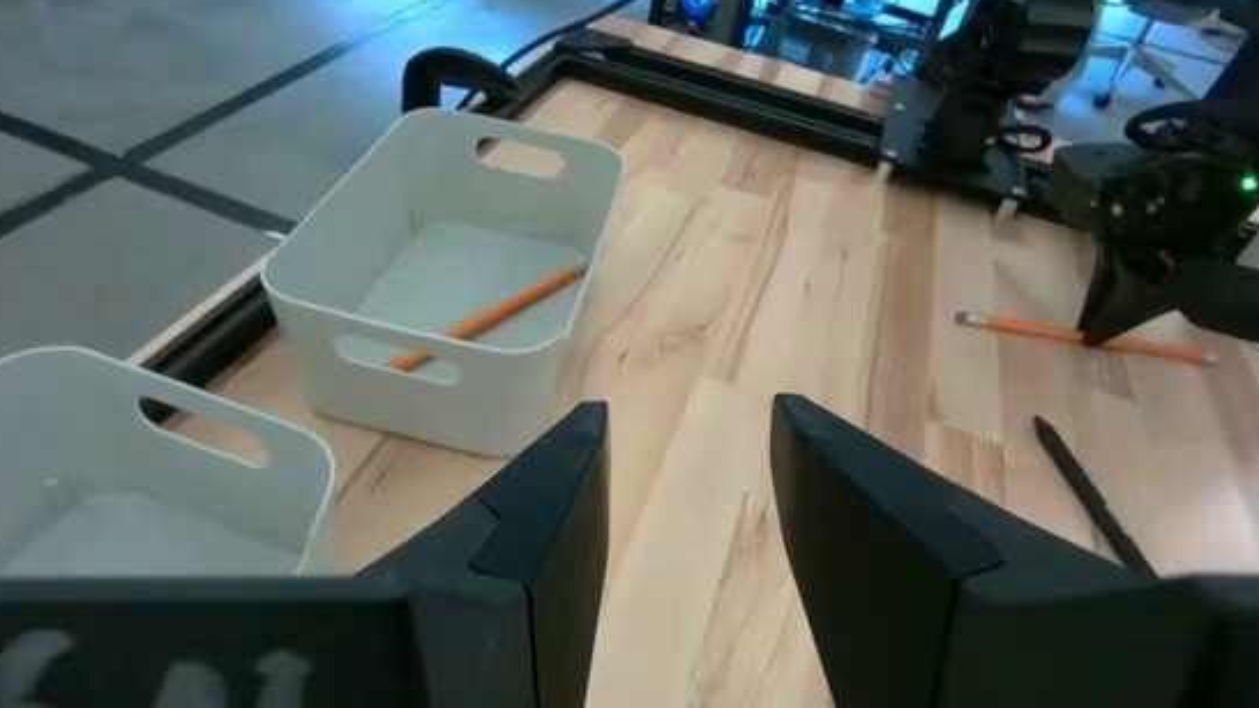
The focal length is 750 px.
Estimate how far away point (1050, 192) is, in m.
0.47
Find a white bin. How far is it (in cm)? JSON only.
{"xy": [439, 231], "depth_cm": 49.7}
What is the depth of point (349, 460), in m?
0.35
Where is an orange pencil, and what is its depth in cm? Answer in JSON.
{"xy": [531, 294], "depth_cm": 45.2}
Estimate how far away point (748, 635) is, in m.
0.32
